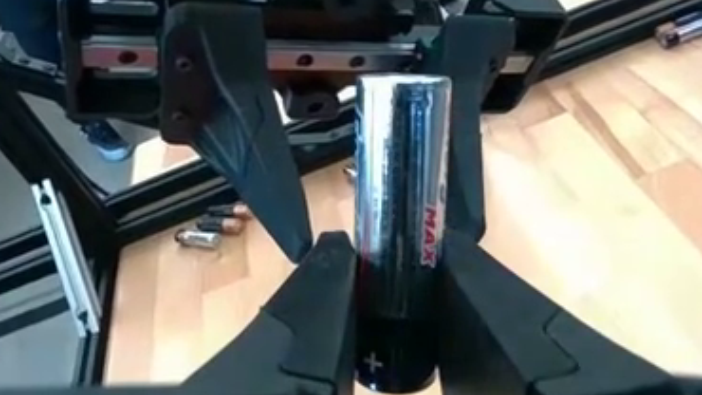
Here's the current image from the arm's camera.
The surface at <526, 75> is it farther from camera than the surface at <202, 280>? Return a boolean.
false

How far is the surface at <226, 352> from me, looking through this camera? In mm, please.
around 65 mm

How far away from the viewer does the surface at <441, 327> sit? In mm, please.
around 94 mm

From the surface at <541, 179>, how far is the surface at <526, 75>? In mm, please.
around 299 mm

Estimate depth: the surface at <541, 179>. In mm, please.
around 538 mm

